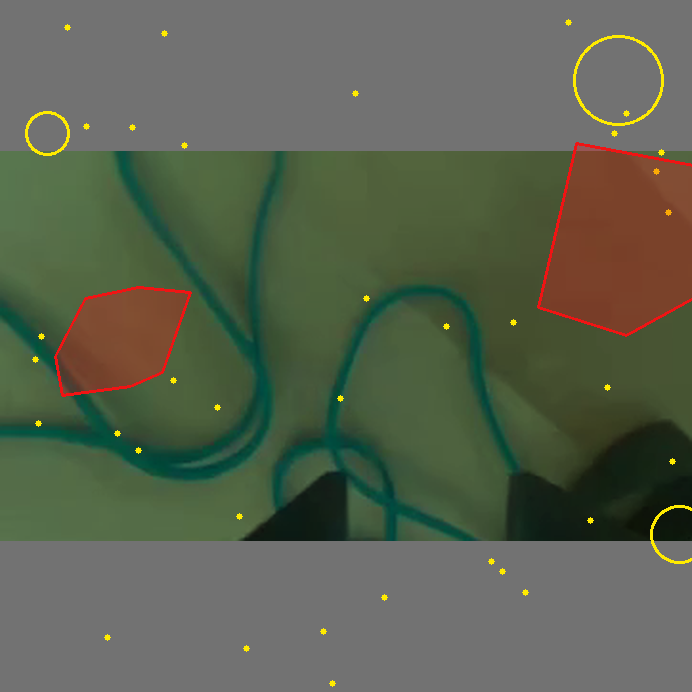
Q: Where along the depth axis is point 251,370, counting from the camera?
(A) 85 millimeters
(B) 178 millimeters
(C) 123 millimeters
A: C
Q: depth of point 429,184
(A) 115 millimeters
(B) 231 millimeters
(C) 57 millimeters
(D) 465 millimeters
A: A
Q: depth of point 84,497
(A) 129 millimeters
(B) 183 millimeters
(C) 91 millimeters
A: A
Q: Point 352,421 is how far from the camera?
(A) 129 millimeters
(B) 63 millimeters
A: A
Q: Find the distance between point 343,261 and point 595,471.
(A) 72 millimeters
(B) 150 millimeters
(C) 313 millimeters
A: A
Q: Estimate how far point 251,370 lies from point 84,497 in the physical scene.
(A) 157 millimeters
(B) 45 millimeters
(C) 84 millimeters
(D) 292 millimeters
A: B
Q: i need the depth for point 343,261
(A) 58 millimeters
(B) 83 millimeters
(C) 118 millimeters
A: C
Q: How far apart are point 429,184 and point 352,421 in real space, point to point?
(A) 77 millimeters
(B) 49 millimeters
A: B
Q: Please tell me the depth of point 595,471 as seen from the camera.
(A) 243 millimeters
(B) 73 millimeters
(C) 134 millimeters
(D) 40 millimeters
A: C
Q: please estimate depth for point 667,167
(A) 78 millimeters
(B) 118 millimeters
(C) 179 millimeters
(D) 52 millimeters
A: B
